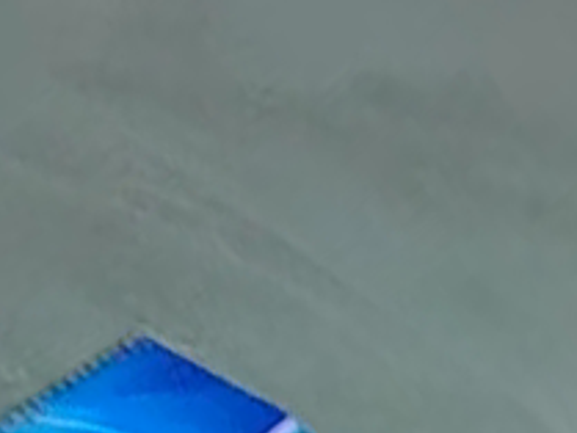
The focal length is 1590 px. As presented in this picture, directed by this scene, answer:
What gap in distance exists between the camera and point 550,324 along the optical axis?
2.417ft

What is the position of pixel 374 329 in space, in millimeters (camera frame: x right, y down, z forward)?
(39, 52, 728)

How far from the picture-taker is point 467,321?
73.7cm

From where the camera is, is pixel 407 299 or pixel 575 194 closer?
pixel 407 299

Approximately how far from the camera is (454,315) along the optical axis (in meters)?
0.739

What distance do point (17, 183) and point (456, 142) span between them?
23.6cm

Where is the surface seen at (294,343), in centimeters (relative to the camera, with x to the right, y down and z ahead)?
(0.2, 5.7, 71.0)

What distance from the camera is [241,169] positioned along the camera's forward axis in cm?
82.3

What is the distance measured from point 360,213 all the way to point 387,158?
0.185ft

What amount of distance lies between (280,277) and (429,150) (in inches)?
5.52

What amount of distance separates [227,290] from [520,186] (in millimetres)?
176

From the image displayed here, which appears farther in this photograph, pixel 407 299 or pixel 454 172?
pixel 454 172

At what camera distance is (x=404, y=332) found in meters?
0.726

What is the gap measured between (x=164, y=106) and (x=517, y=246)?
0.215m

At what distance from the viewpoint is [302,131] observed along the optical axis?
33.73 inches

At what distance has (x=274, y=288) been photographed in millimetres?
748

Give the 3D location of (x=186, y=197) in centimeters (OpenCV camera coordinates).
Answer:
(-5.2, -1.0, 80.1)

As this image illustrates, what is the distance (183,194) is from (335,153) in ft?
0.296

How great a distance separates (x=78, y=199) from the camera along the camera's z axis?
0.797 m

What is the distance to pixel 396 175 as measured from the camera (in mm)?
828
